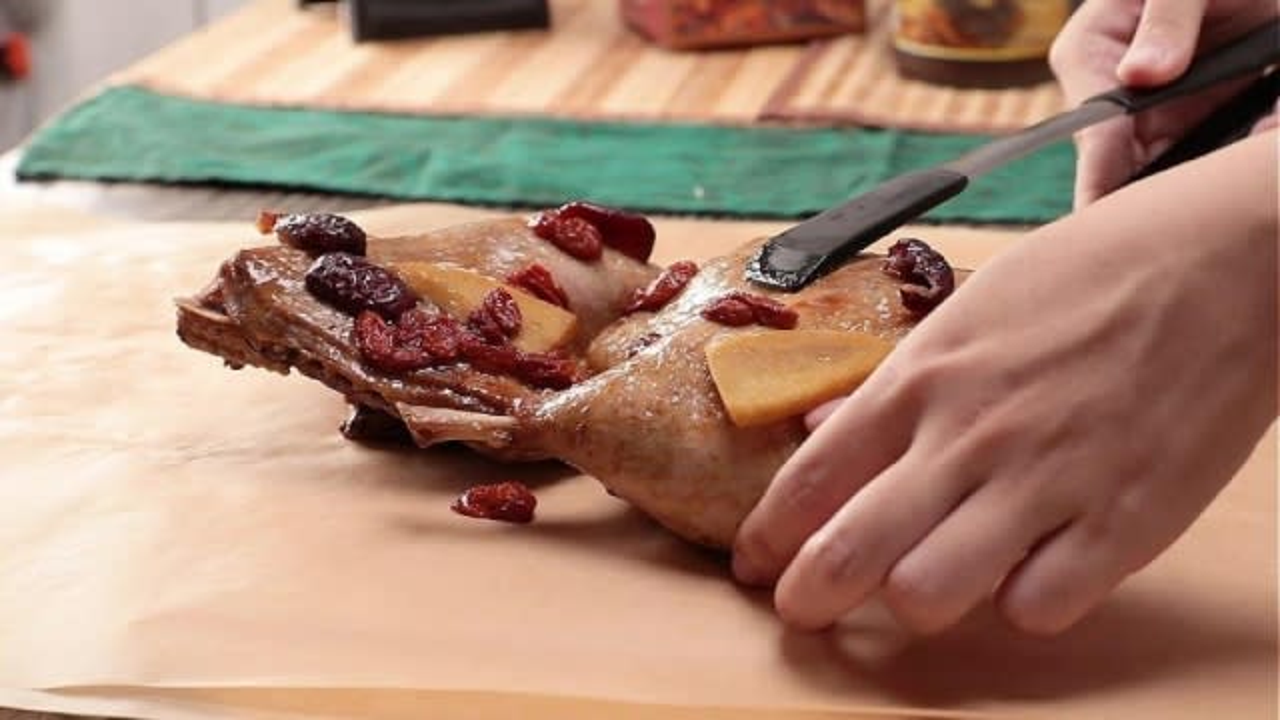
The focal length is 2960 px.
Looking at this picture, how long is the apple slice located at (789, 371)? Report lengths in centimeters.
around 5.3 centimeters
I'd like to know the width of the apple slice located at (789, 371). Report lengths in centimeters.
2.5 centimeters, roughly.
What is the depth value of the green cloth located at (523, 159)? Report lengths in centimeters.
131.0 centimeters or so.
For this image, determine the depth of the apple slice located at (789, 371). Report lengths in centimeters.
87.5 centimeters or so.
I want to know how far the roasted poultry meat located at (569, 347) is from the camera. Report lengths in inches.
Maybe 37.6 inches.
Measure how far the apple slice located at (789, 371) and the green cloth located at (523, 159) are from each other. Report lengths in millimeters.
Estimated: 455 millimeters.
